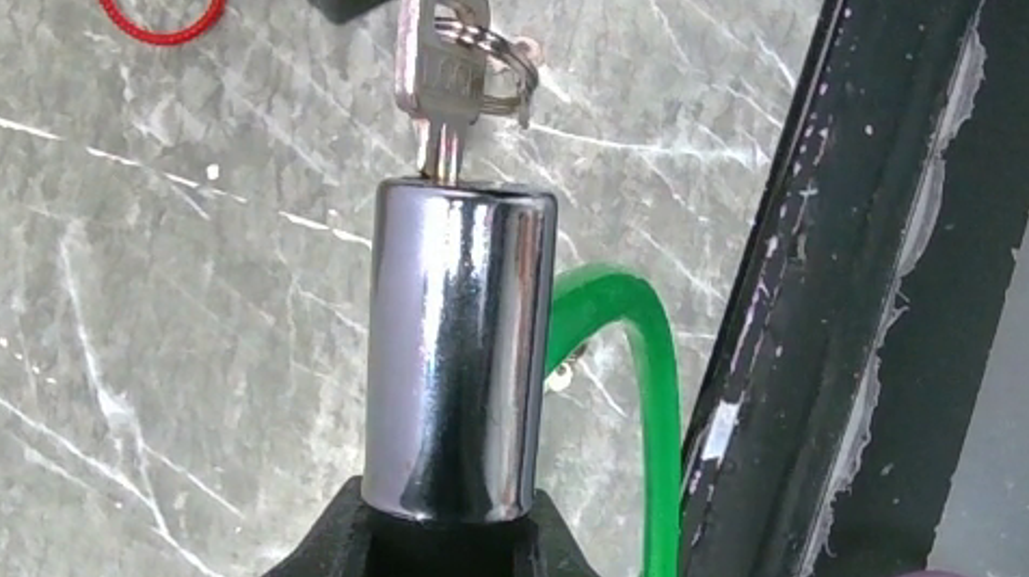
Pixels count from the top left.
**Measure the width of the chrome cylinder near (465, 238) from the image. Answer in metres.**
A grasp on the chrome cylinder near (465, 238) requires a jaw opening of about 0.020 metres.

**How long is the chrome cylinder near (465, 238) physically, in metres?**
The span of the chrome cylinder near (465, 238) along its longest direction is 0.038 metres.

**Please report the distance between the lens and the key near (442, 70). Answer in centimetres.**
The estimated depth of the key near (442, 70) from the camera is 10.5 centimetres.

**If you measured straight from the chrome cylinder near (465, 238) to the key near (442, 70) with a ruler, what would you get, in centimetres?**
Measured point to point, the chrome cylinder near (465, 238) and the key near (442, 70) are 2.0 centimetres apart.

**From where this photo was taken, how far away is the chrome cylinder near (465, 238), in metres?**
Relative to the camera, the chrome cylinder near (465, 238) sits at a depth of 0.102 metres.

